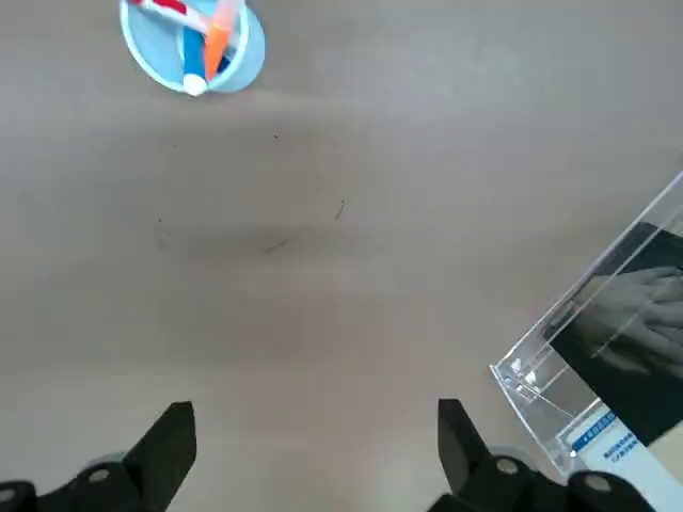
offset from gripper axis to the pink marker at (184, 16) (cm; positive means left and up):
[11.1, 21.6]
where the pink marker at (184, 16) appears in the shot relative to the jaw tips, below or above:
above
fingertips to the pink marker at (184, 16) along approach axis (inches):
6.9
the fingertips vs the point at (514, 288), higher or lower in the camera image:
lower
